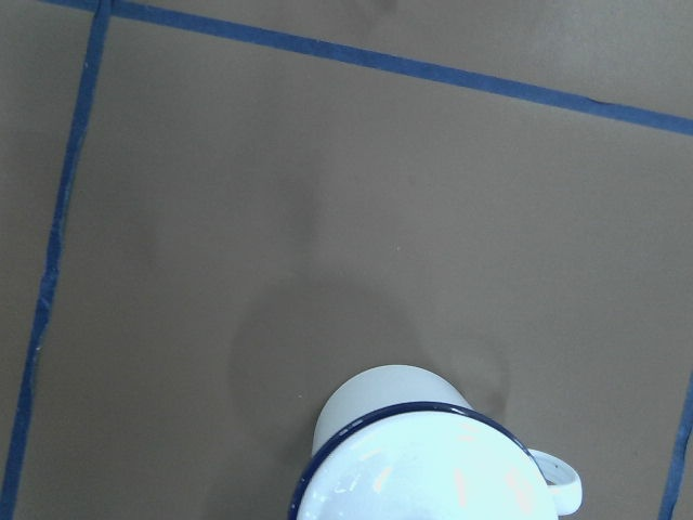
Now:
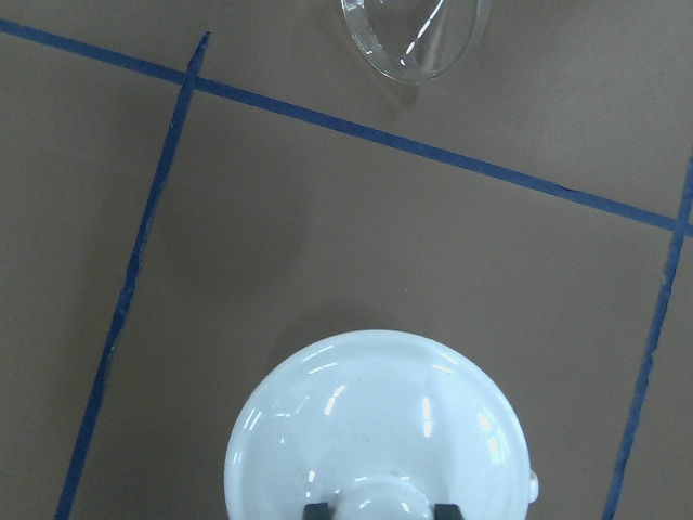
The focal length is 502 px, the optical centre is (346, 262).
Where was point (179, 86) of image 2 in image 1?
[91, 14]
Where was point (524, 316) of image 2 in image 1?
[553, 271]
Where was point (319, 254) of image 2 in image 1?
[287, 212]
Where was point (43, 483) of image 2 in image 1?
out of view
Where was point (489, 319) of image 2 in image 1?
[509, 277]
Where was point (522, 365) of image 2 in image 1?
[554, 333]
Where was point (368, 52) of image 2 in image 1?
out of view
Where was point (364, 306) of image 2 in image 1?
[348, 273]
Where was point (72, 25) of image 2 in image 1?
out of view
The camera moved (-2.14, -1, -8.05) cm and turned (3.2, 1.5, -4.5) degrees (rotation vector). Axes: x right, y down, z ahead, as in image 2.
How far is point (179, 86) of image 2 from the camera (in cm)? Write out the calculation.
Match in image 1: (91, 14)
Lens distortion: small
With the camera's turn undone = (91, 14) rotated by (-3.2, -1.5, 4.5) degrees = (100, 26)
Parallax in x = 100 - 179 = -79 px
Pixels from centre = 100 - 346 = -246 px
Depth = (focal length × move right - pixels from centre × move ahead) / parallax = (502 × (-2.14) - (-246) × (-8.05)) / (-79) = (-1074.28 - 1980.3) / (-79) = -3054.58 / (-79) = 38.7 cm
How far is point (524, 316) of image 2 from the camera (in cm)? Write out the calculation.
Match in image 1: (553, 271)
Lens distortion: small
With the camera's turn undone = (553, 271) rotated by (-3.2, -1.5, 4.5) degrees = (536, 314)
Parallax in x = 536 - 524 = 12 px
Pixels from centre = 536 - 346 = 190 px
Depth = (focal length × move right - pixels from centre × move ahead) / parallax = (502 × (-2.14) - 190 × (-8.05)) / 12 = (-1074.28 - (-1529.5)) / 12 = 455.22 / 12 = 37.9 cm
